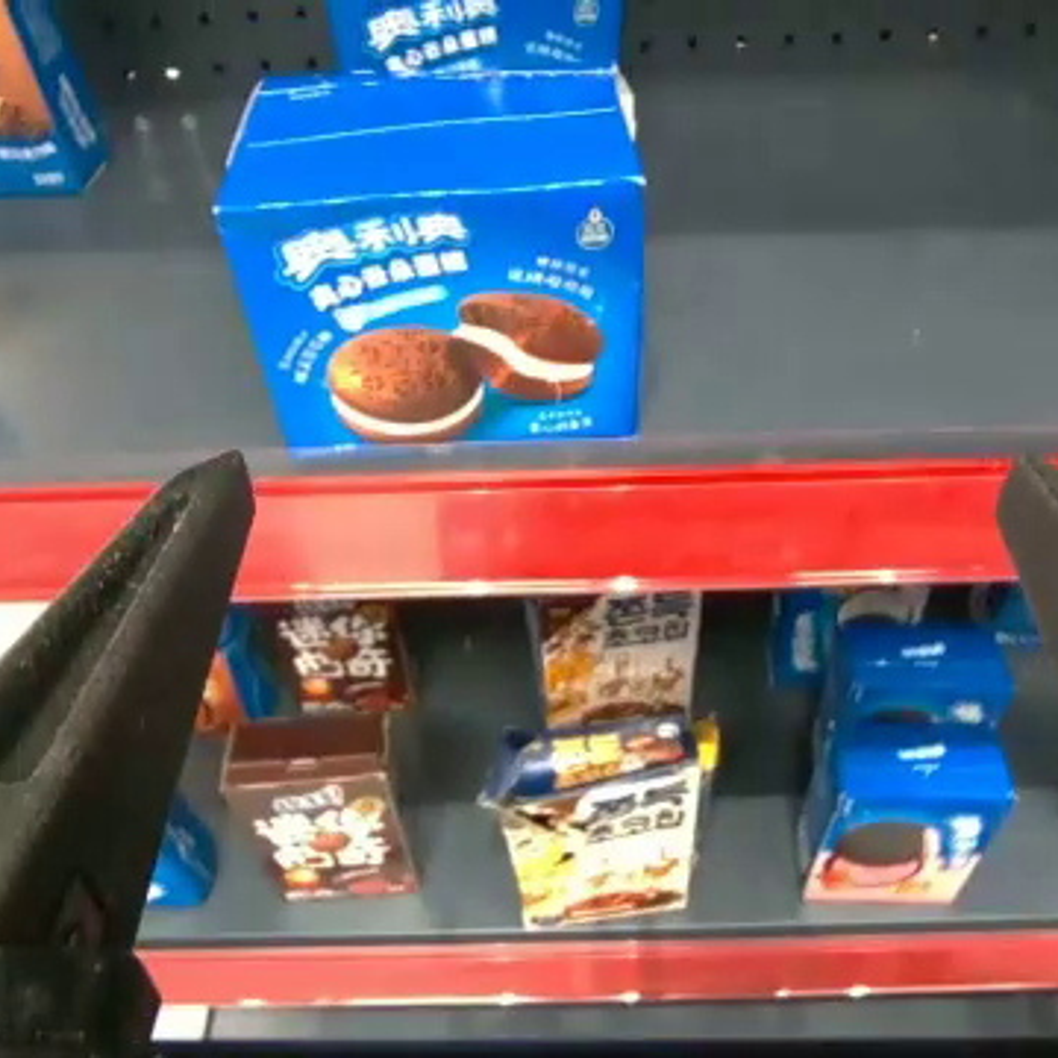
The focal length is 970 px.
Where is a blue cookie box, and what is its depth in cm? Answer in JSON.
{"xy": [448, 174], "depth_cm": 23.6}
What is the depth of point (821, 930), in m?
0.578
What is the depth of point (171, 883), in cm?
60.2
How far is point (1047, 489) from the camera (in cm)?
11.5
